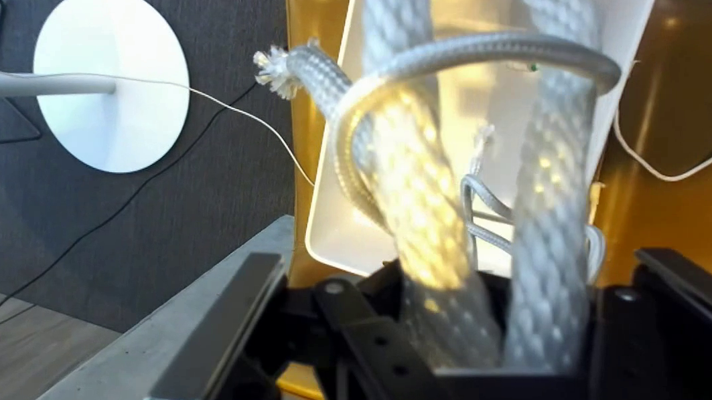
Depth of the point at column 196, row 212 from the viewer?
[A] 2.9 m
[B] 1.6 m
[B]
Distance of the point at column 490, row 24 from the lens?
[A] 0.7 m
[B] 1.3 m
[A]
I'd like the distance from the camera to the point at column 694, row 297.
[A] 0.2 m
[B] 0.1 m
[B]
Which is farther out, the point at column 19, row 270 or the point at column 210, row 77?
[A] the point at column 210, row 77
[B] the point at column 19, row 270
[B]
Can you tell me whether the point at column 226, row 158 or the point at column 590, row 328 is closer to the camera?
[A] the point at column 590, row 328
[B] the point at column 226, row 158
[A]
